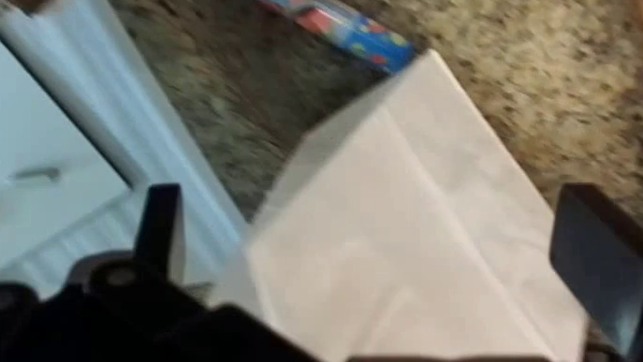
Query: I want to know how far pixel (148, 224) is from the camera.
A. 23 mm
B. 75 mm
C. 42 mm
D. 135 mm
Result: D
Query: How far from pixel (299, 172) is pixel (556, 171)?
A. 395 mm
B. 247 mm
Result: B
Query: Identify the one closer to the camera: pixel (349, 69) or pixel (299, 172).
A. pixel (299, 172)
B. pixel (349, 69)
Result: A
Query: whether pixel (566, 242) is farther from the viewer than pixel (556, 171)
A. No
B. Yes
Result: A
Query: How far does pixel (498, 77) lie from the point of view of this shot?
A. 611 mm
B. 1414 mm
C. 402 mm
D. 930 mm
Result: A
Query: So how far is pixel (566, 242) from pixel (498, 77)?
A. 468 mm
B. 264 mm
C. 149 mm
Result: A
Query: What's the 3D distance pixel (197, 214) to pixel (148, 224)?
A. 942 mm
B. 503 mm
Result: B
